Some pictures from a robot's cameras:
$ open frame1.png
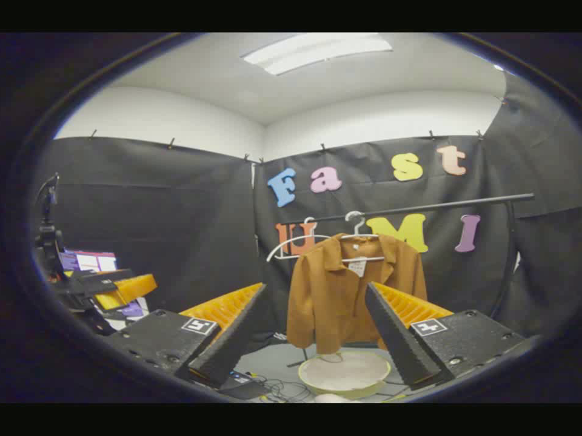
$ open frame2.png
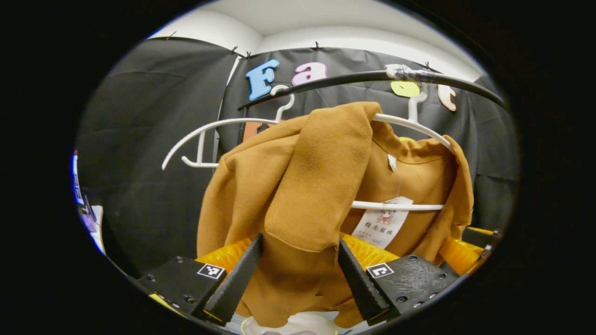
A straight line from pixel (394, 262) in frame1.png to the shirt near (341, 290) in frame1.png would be 20.3 cm long.
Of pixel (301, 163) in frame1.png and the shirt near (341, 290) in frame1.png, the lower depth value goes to the shirt near (341, 290) in frame1.png.
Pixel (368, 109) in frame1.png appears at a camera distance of 119.7 cm.
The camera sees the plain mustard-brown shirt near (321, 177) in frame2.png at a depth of 10.3 cm.
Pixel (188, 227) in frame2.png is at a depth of 67.6 cm.
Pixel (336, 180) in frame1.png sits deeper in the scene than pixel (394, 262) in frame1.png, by 65.6 cm.
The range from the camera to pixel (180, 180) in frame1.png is 108.2 cm.
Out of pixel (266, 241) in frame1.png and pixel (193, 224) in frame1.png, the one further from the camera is pixel (266, 241) in frame1.png.
